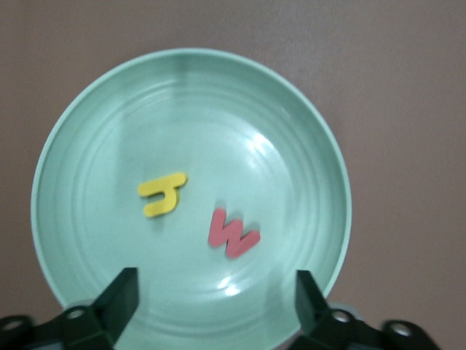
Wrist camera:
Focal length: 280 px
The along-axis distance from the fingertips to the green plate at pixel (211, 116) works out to 4.1 cm.
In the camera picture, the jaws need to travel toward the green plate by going up.
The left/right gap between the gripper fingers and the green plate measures 0.6 cm to the left.
